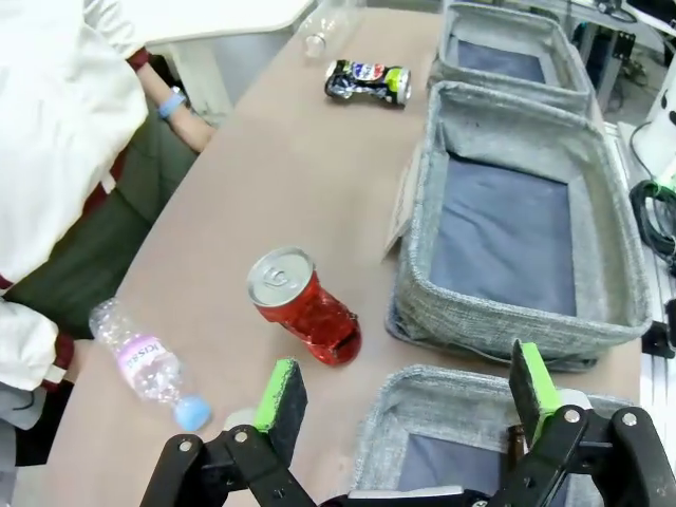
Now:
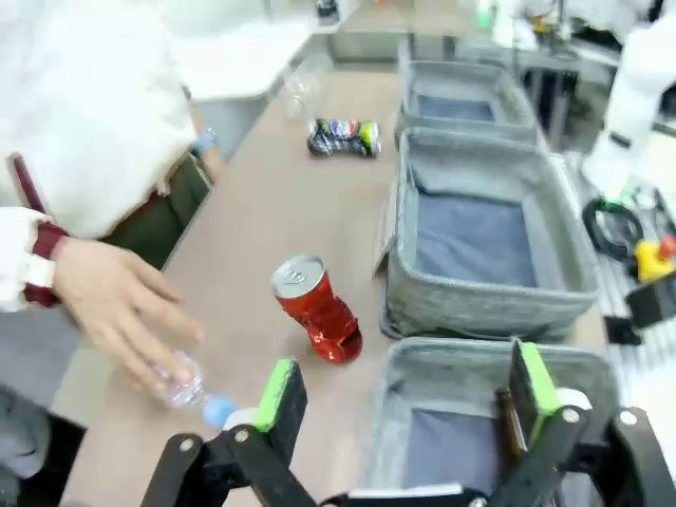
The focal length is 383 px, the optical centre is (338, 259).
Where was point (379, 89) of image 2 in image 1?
[414, 29]
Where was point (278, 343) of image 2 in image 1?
[267, 337]
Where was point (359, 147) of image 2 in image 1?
[384, 96]
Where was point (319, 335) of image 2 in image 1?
[307, 340]
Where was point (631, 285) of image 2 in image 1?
[671, 286]
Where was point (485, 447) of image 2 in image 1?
[484, 484]
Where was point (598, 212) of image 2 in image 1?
[648, 199]
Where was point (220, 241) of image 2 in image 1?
[215, 201]
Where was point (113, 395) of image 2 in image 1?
[92, 375]
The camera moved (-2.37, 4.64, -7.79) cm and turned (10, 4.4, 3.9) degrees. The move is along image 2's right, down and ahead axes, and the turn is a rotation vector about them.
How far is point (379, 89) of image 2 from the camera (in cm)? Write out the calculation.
In image 1: (414, 29)
Lens distortion: too large to triangulate
Depth ≈ 83.2 cm
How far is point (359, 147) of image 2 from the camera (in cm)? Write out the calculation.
In image 1: (384, 96)
Lens distortion: too large to triangulate
Depth ≈ 62.9 cm
